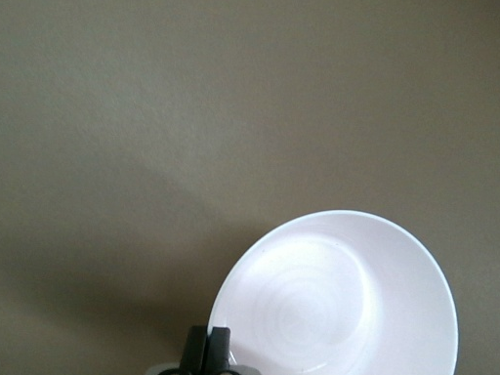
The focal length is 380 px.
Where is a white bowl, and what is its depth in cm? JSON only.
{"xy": [337, 304], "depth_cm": 19.9}
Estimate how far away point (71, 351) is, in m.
0.247
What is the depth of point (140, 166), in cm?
25.1
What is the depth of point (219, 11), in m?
0.257
